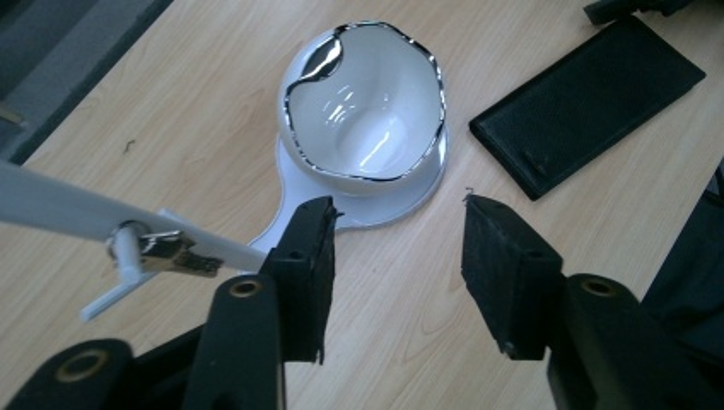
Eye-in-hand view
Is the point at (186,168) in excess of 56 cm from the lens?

no

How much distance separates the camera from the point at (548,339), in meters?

Looks like 0.075 m.

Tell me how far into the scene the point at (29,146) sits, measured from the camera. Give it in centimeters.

The depth is 117.4 cm.

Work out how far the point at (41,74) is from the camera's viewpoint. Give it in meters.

Around 1.234 m.

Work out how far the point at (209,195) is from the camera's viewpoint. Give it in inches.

14.9 in from the camera.

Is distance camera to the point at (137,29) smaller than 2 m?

yes

